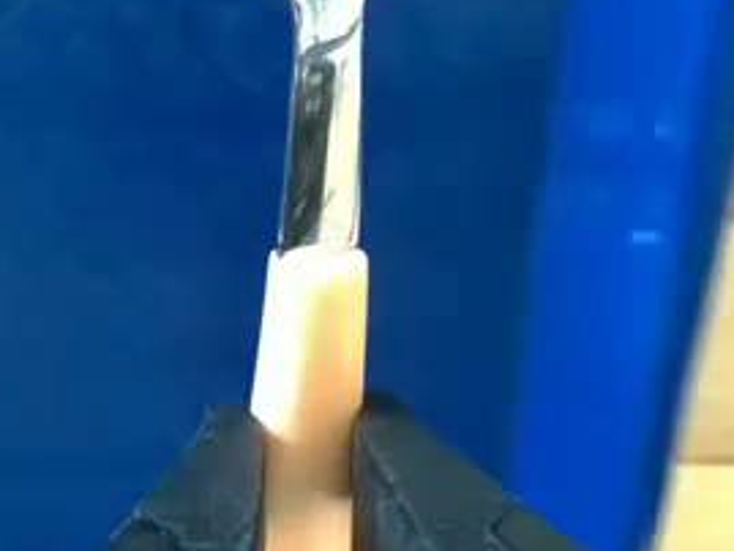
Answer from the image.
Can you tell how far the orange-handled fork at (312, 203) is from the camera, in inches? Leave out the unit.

3.9

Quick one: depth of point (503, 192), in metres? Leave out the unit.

0.156

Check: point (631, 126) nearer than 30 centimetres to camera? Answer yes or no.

yes

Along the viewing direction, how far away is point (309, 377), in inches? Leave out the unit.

3.9

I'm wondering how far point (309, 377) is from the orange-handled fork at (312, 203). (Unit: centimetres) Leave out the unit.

1.9

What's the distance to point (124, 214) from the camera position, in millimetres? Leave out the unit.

144

